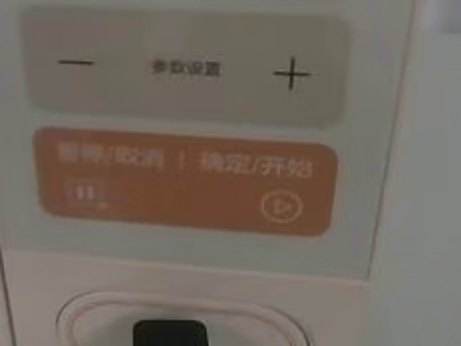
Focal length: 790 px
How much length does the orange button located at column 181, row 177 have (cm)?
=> 5.9 cm.
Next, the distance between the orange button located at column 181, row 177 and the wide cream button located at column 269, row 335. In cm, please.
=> 4.8 cm.
